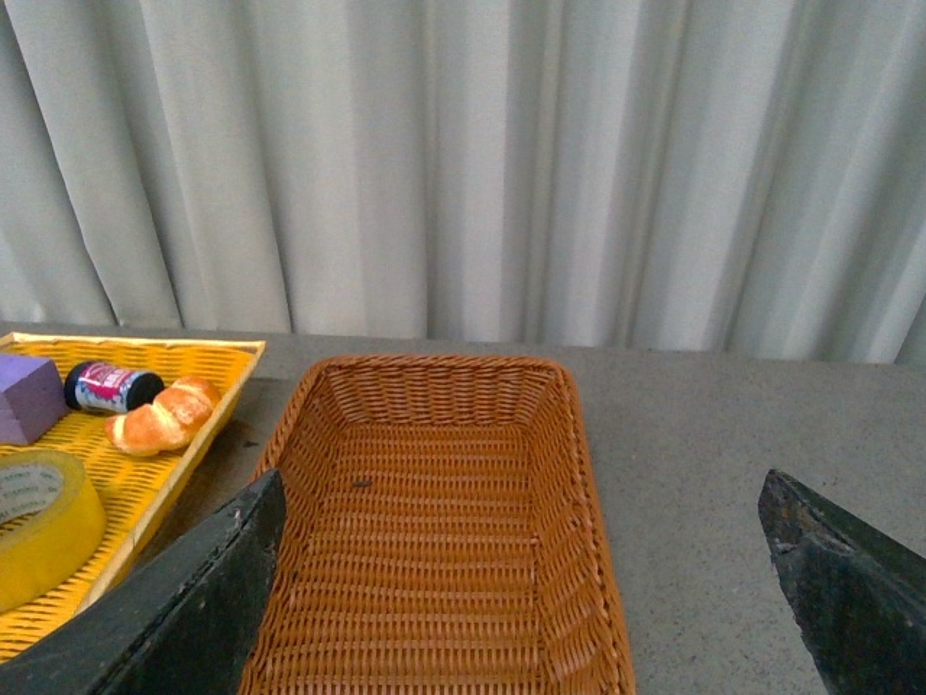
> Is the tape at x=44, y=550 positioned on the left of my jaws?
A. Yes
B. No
A. Yes
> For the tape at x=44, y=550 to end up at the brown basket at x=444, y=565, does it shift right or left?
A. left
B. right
B. right
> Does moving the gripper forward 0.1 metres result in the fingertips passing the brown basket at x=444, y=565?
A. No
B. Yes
A. No
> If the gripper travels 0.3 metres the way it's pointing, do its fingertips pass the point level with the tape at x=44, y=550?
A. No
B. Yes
B. Yes
